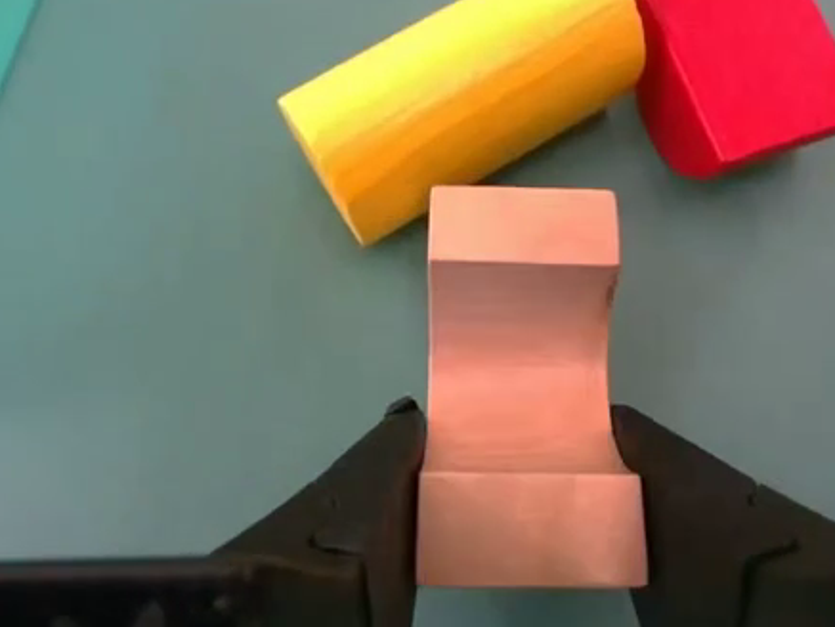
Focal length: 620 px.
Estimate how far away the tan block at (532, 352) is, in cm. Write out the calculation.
True size: about 5.8 cm
Edge pixels: (532, 188), (532, 587)
Apparent size = 587 - 188 = 399 px
Distance = focal length * true size / apparent size = 620 * 5.8 / 399 = 9.0 cm
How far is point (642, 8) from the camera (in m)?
0.114
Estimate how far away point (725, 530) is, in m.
0.064
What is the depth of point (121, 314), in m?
0.121
